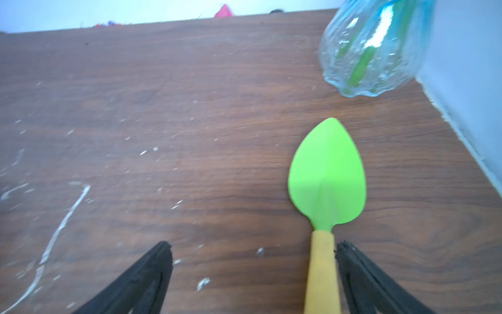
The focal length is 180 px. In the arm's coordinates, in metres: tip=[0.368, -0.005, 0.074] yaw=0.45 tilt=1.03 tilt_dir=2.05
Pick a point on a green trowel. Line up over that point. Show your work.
Green trowel: pixel (327, 174)
Where the gripper would land: (256, 261)
Error right in the picture ≈ 0.073 m
Error up in the picture ≈ 0.071 m
Picture right, in the arm's axes = (cos(yaw), sin(yaw)) = (cos(0.45), sin(0.45)) = (0.900, 0.435)
Picture up, in the arm's axes = (-sin(yaw), cos(yaw)) = (-0.435, 0.900)
Move = error right × picture right + error up × picture up = 0.073 × (0.900, 0.435) + 0.071 × (-0.435, 0.900) = (0.035, 0.096) m
Goal = tip + move = (0.368, -0.005) + (0.035, 0.096) = (0.403, 0.091) m
Distance to move = √(0.035² + 0.096²) = 0.102 m
Already lined up (within 0.02 m)? 0.102 ≥ 0.02, so no
